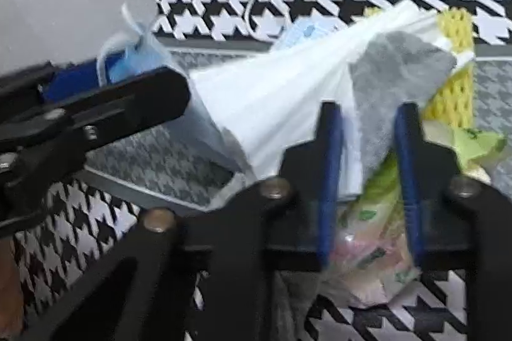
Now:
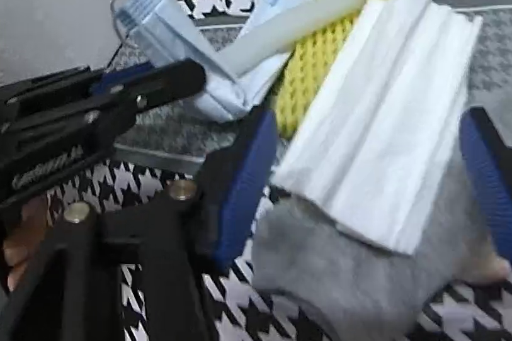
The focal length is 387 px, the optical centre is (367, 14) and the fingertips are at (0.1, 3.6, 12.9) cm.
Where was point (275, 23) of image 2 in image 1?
[308, 54]
